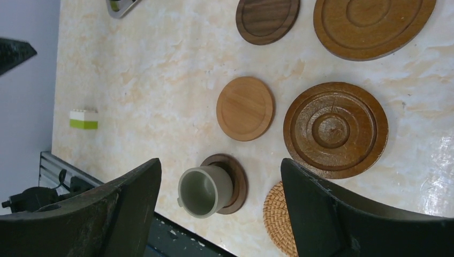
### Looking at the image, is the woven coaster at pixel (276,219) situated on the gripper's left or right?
right

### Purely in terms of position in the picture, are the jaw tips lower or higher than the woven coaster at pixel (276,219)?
higher

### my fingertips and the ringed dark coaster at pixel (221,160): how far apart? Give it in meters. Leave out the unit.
0.199

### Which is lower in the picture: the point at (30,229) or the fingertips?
the point at (30,229)

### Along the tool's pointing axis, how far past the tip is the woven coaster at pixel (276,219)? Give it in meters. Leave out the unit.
0.025

